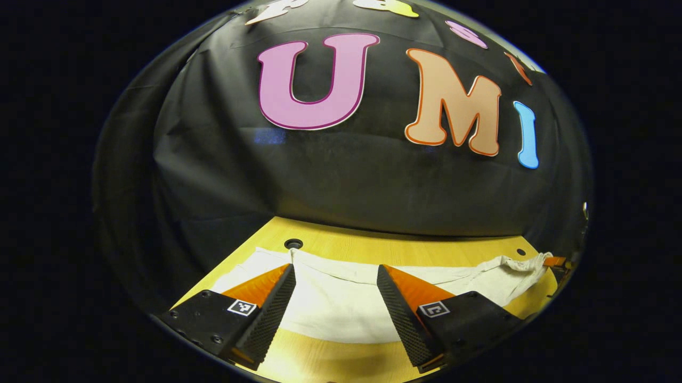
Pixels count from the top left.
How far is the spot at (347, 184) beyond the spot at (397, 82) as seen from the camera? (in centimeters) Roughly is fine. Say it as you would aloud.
eight centimetres
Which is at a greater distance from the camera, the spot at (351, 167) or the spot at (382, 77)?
the spot at (351, 167)
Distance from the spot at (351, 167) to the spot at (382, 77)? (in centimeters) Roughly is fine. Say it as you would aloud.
eleven centimetres
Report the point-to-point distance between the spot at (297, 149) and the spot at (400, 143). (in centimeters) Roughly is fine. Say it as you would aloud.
eleven centimetres
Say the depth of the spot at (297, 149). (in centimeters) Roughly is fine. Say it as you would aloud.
eighteen centimetres
